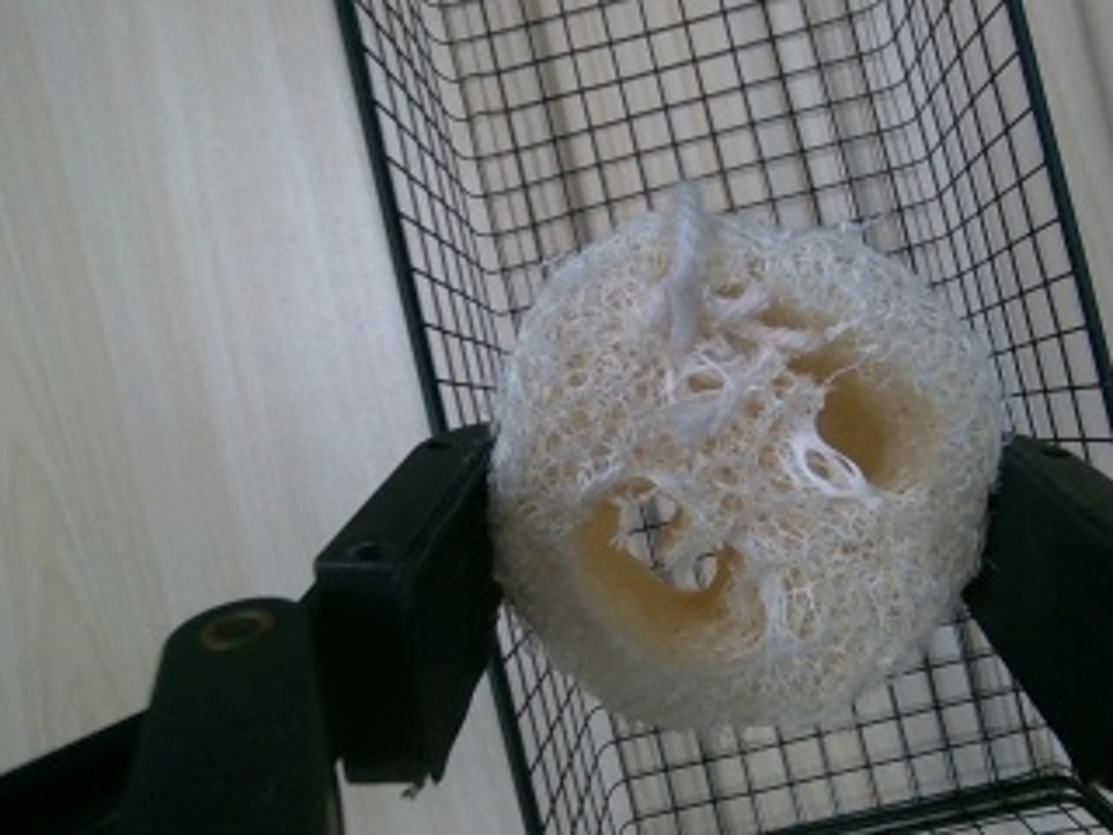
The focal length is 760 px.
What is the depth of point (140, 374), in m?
0.25
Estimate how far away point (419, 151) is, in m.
0.25
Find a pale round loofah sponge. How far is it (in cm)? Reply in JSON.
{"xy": [749, 415], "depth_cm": 6.9}
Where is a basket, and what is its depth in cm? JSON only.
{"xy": [843, 113], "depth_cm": 24.2}
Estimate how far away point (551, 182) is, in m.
0.25
